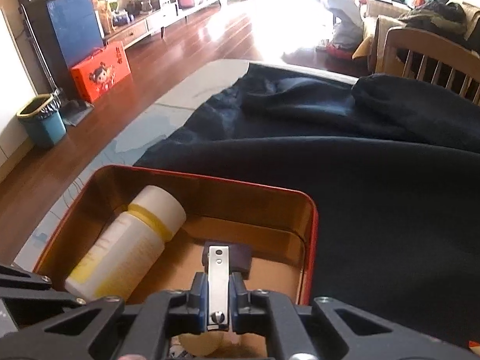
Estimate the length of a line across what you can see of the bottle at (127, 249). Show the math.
Physical span: about 4.4 cm
Endpoints: (104, 231), (150, 267)
Span in pixels = sqrt((150 - 104)^2 + (267 - 231)^2) = 58 px
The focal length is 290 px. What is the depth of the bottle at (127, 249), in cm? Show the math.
Depth = focal length * physical span / span in pixels = 290 * 4.4 / 58 = 22.0 cm
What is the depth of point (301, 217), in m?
0.21
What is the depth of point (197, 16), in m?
3.13
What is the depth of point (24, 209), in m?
1.32
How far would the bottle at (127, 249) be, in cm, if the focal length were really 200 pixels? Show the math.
Depth = focal length * physical span / span in pixels = 200 * 4.4 / 58 = 15.2 cm
